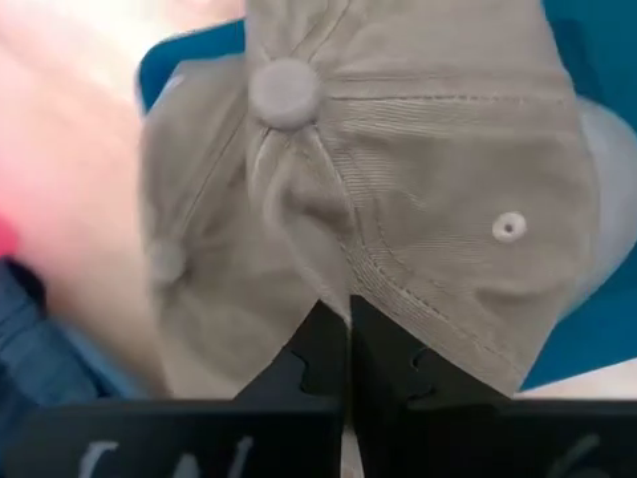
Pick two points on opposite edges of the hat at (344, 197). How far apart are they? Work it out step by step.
Actual size: about 15.2 cm
Endpoints: (143, 200), (599, 195)
Apparent size = sqrt((599 - 143)^2 + (200 - 195)^2) = 456 px
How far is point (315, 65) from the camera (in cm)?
10.2
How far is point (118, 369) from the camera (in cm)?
19.9
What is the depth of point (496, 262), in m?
0.12
